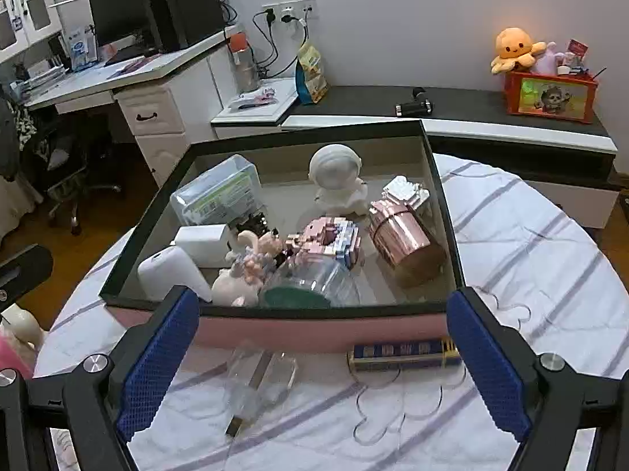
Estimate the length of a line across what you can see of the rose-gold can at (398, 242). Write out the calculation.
True span ≈ 4.0 cm
Opposite edges: (380, 254), (424, 227)
Span in pixels = √((424 - 380)² + (254 - 227)²) = 52 px
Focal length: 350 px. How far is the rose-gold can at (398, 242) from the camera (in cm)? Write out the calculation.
Depth = focal length × true span / span in pixels = 350 × 4.0 / 52 = 26.9 cm
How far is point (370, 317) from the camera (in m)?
0.205
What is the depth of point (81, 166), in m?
1.576
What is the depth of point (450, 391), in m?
0.198
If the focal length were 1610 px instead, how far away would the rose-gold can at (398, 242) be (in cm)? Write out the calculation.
Depth = focal length × true span / span in pixels = 1610 × 4.0 / 52 = 123.8 cm
